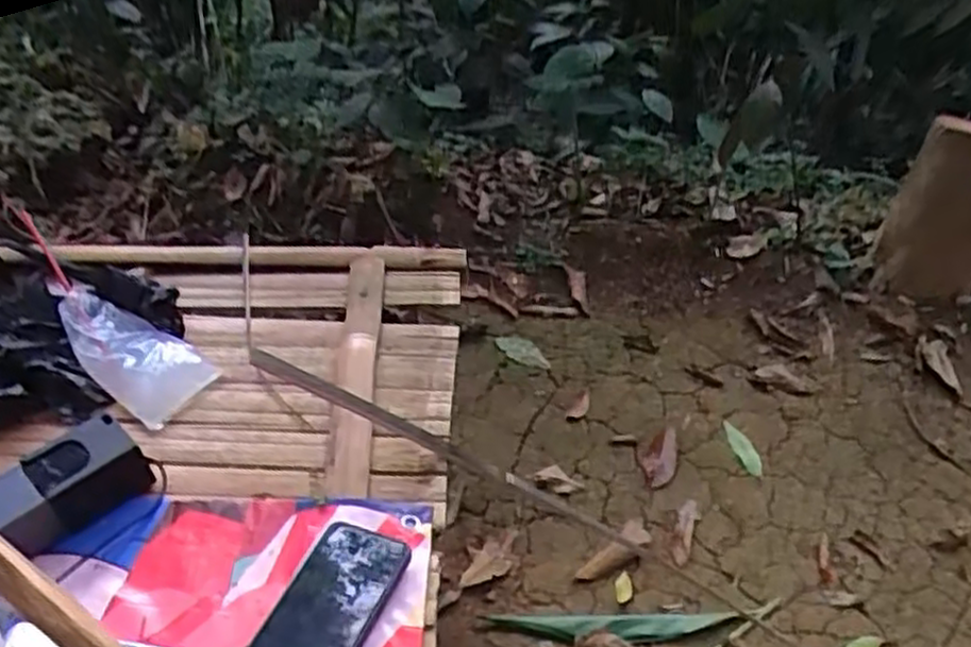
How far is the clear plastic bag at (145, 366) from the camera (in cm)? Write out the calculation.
Edges: (49, 283), (188, 403)
Real span: about 18.5 cm
Span in pixels = sqrt((188 - 49)^2 + (403 - 283)^2) = 184 px
Focal length: about 840 px
Depth = focal length * real span / span in pixels = 840 * 18.5 / 184 = 84.5 cm
